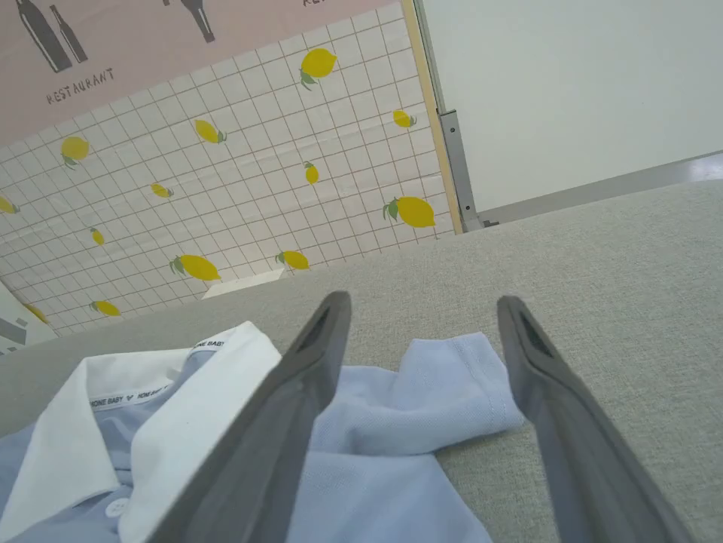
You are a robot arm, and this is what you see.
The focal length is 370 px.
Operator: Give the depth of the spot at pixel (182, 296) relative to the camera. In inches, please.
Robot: 43.7 inches.
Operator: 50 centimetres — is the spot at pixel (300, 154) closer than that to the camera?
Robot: No.
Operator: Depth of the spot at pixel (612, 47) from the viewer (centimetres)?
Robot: 80.9 centimetres.
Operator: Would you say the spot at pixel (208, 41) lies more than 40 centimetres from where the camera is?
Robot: Yes.
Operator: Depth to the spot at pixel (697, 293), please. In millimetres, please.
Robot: 208 millimetres.
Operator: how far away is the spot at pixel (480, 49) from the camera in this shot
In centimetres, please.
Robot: 85.4 centimetres.
